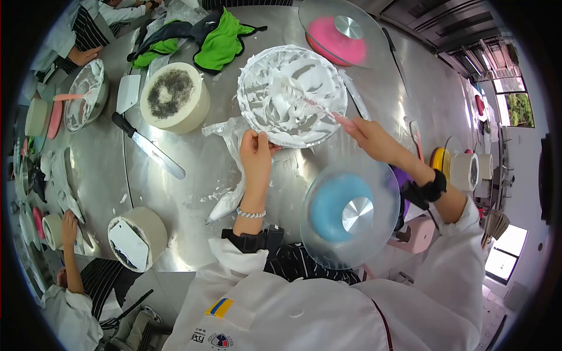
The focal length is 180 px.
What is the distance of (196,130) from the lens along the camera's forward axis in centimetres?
38.9

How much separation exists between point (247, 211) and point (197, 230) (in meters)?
0.213

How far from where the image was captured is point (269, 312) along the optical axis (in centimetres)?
17.4

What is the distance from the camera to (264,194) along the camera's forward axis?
30.1cm

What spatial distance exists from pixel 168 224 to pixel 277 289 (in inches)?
13.50

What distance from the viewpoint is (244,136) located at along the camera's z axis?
0.319 metres

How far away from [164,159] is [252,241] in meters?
0.300

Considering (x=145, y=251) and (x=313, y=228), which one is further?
(x=313, y=228)

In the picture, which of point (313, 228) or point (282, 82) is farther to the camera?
point (313, 228)

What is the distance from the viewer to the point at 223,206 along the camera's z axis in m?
0.396

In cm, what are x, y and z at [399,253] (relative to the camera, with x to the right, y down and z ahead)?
(132.3, 81.8, 154.2)

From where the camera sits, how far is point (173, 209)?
1.320ft

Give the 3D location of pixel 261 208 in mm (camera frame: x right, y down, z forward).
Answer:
(-31, 49, 306)

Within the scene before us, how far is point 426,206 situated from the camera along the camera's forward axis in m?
0.261

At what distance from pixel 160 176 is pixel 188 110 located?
0.201 metres

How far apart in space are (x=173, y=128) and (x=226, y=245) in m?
0.261

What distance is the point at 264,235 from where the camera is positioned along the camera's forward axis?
32.0cm

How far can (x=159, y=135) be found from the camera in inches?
14.80

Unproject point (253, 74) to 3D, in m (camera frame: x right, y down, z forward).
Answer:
(-0.058, -0.227, 0.338)

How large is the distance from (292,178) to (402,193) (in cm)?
25.6
